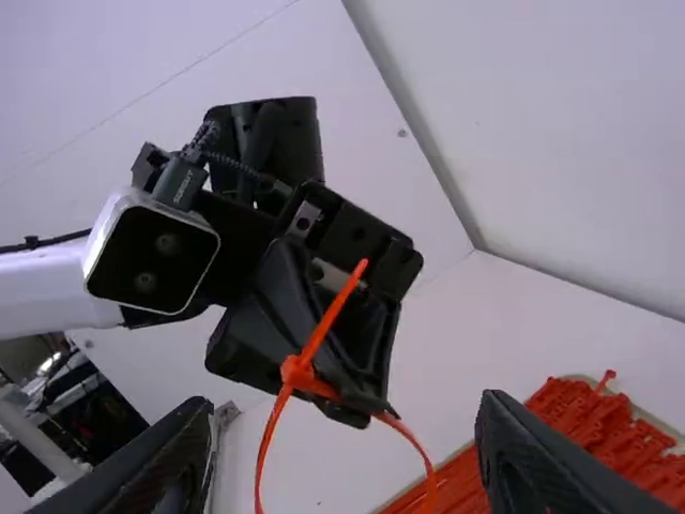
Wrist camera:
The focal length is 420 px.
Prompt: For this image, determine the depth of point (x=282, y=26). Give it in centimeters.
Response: 74.1 centimeters

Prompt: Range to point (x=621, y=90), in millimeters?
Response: 411 millimeters

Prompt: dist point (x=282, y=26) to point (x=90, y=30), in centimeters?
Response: 31.3 centimeters

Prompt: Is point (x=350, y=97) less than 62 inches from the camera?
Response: yes

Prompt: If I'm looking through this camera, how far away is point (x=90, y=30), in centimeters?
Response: 68.0 centimeters

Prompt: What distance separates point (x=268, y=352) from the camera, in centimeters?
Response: 15.5 centimeters

